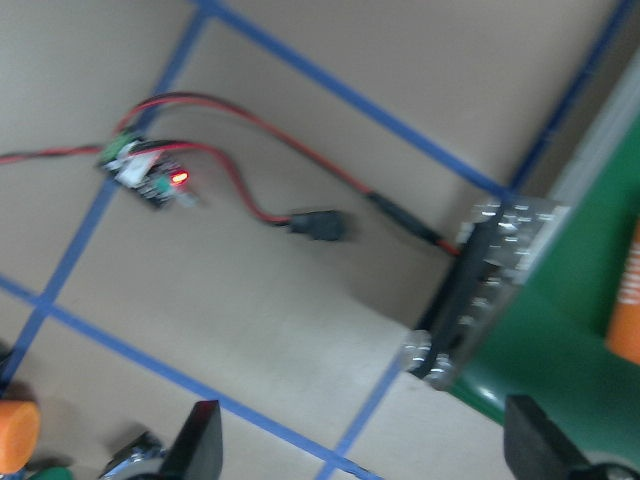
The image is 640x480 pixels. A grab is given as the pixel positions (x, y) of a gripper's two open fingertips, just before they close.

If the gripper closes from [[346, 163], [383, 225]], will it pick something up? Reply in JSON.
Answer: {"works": false, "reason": "misses"}

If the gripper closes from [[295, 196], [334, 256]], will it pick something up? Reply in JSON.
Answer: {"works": true}

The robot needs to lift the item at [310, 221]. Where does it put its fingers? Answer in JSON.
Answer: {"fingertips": [[312, 252], [313, 194]]}

